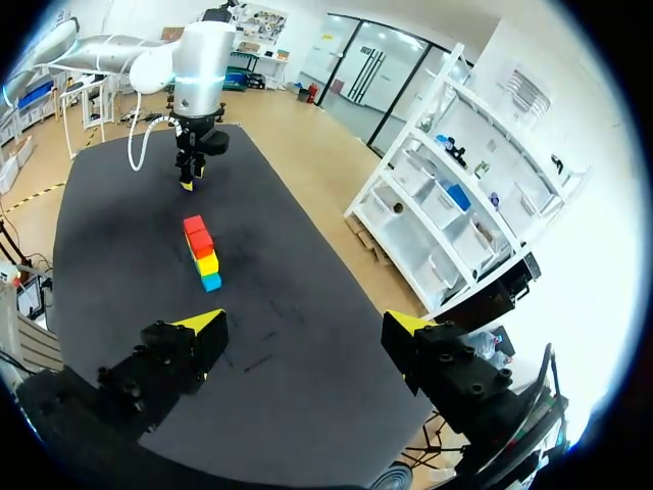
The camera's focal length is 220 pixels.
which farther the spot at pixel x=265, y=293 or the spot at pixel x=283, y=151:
the spot at pixel x=283, y=151
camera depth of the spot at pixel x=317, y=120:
3.254 m
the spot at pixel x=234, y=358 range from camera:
0.306 m
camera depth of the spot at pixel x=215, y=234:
0.440 m
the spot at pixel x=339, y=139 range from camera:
3.058 m
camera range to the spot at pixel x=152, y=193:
0.424 m
